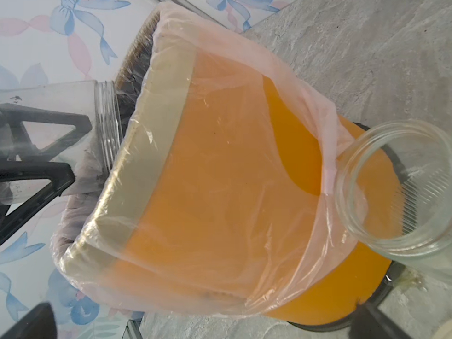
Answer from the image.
Under 0.4 m from my fingertips to the loose pink plastic liner near [291, 98]?

yes

